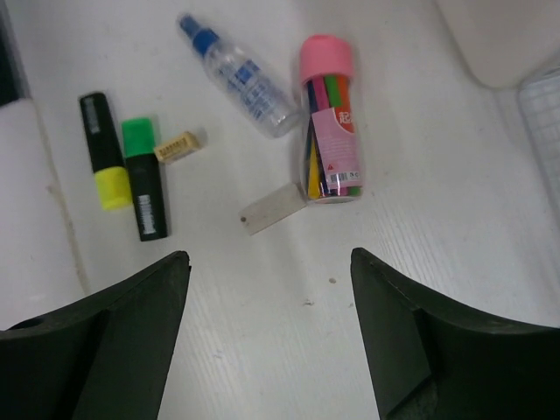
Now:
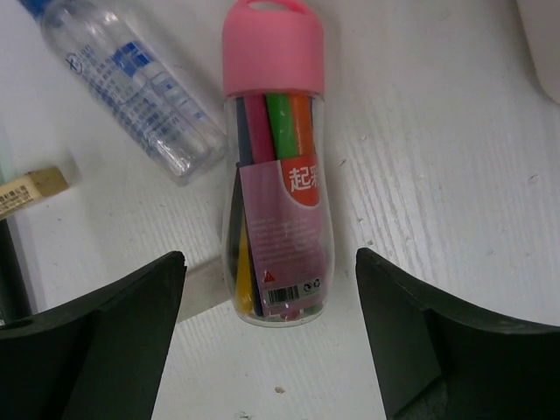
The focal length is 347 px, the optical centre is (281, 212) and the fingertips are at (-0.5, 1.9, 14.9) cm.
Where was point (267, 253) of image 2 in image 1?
[329, 154]
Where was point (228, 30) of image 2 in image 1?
[303, 49]
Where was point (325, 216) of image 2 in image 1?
[358, 142]
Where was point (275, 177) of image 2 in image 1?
[331, 115]
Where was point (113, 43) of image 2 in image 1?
[239, 63]
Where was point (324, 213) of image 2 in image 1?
[358, 140]
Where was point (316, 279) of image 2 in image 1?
[356, 172]
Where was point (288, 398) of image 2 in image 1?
[338, 288]
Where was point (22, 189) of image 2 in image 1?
[183, 140]
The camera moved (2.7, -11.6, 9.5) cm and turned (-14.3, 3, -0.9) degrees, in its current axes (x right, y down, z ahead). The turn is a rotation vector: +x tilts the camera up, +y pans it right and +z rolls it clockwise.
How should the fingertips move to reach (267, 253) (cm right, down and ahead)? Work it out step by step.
In image 1: (329, 154)
Lens distortion: small
Corrected for the turn = (329, 154) rotated by (14.3, -3, 0.9) degrees = (315, 60)
Parallax in y = 60 − 253 = -193 px
Pixels from centre = 60 − 212 = -152 px
Depth = (focal length × move down − pixels from centre × move ahead) ÷ parallax = (347 × (-11.6) − (-152) × 9.5) ÷ (-193) = (-4025.2 − (-1444)) ÷ (-193) = -2581.2 ÷ (-193) = 13.4 cm
Right of the camera = (x − centre x) × depth ÷ focal length = (267 − 281) × 13.4 ÷ 347 = -0.5 cm
Down from the camera = (y − centre y) × depth ÷ focal length = (253 − 212) × 13.4 ÷ 347 = 1.6 cm
Offset = (right, down, depth) − fingertips = (-0.5, 1.6, 13.4) − (-0.5, 1.9, 14.9) = (0.0, -0.3, -1.5) cm
Between the fingers? maybe
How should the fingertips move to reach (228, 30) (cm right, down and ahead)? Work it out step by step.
In image 1: (303, 49)
Lens distortion: small
Corrected for the turn = (303, 49) rotated by (14.3, -3, 0.9) degrees = (291, -73)
Parallax in y = -73 − 30 = -103 px
Pixels from centre = -73 − 212 = -285 px
Depth = (focal length × move down − pixels from centre × move ahead) ÷ parallax = (347 × (-11.6) − (-285) × 9.5) ÷ (-103) = (-4025.2 − (-2707.5)) ÷ (-103) = -1317.7 ÷ (-103) = 12.8 cm
Right of the camera = (x − centre x) × depth ÷ focal length = (228 − 281) × 12.8 ÷ 347 = -2.0 cm
Down from the camera = (y − centre y) × depth ÷ focal length = (30 − 212) × 12.8 ÷ 347 = -6.7 cm
Offset = (right, down, depth) − fingertips = (-2.0, -6.7, 12.8) − (-0.5, 1.9, 14.9) = (-1.5, -8.6, -2.1) cm
Between the fingers? no
